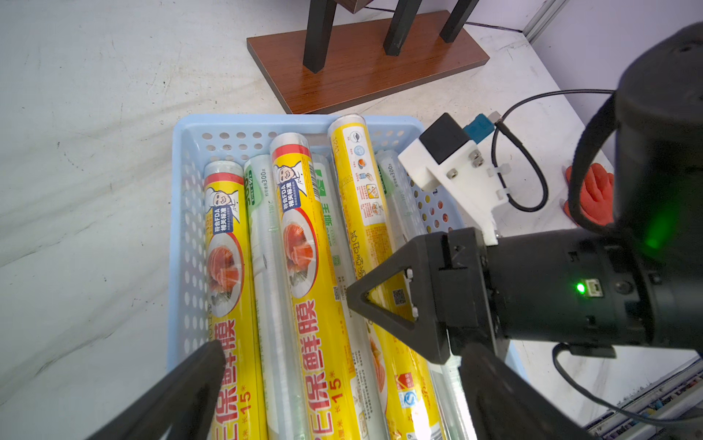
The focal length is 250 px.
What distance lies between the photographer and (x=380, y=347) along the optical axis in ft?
0.604

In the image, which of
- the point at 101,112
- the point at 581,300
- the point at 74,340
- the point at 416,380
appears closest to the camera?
the point at 581,300

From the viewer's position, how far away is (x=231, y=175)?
25.4 centimetres

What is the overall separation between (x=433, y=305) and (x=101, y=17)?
53.0cm

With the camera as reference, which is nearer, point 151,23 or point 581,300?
point 581,300

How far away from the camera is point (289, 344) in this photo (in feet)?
0.669

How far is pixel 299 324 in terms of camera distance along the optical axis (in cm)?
18.7

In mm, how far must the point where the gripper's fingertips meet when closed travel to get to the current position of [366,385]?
114

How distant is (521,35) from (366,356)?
86.5 cm

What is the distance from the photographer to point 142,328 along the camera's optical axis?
0.218m

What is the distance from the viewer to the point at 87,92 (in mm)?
291

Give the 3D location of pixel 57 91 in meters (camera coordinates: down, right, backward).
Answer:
(-0.134, -0.333, -0.283)

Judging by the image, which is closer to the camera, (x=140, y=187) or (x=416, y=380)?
(x=416, y=380)

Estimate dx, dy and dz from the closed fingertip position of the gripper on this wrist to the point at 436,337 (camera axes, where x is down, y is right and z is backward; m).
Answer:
(0.011, 0.049, -0.038)

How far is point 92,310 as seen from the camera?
214mm

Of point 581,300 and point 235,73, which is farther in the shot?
point 235,73

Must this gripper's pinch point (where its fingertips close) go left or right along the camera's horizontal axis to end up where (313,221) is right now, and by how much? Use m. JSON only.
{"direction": "left", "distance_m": 0.029}

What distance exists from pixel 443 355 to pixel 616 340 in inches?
3.03

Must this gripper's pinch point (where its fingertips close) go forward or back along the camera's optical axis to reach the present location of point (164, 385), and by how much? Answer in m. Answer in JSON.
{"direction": "back", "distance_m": 0.026}

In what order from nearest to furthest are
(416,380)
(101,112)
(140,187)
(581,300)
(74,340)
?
(581,300) → (416,380) → (74,340) → (140,187) → (101,112)

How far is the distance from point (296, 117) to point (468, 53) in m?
0.470

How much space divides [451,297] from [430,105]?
0.400 m

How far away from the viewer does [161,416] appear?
6.3 cm

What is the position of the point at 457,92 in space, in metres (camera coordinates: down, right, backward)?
(-0.227, 0.216, -0.482)

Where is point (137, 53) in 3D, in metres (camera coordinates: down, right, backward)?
(-0.205, -0.280, -0.330)

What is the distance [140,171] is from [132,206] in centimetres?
4.1

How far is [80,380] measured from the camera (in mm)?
195
